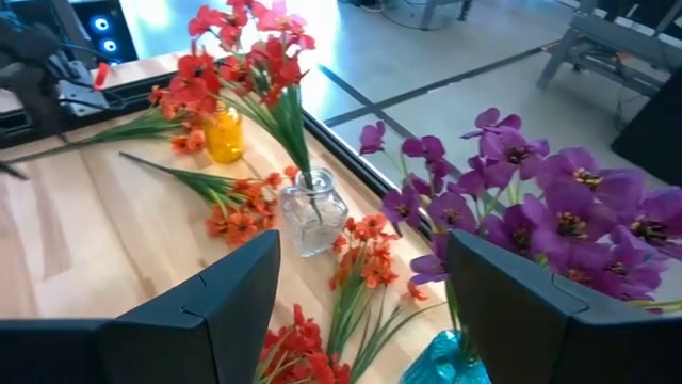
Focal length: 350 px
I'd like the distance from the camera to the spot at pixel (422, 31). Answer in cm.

324cm.

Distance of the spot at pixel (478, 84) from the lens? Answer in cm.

264cm.

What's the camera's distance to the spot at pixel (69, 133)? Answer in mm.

587mm.

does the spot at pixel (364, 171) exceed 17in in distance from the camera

Yep.

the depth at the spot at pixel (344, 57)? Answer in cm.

274cm.

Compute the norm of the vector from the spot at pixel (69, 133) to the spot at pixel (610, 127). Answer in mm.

3007mm.

